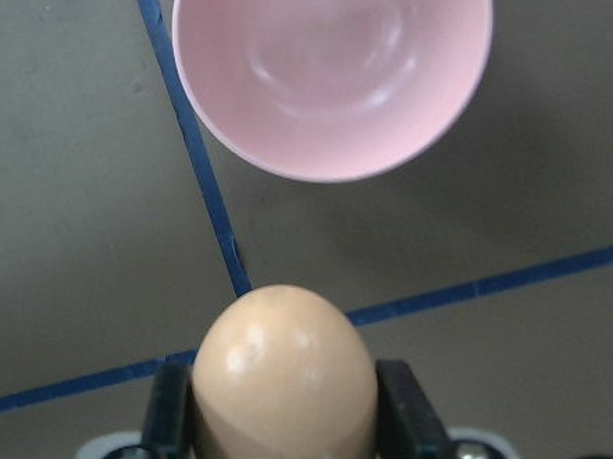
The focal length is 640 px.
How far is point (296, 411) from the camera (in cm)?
13.2
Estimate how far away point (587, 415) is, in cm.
35.2
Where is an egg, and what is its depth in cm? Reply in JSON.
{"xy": [284, 370], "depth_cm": 13.5}
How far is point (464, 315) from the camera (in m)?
0.350
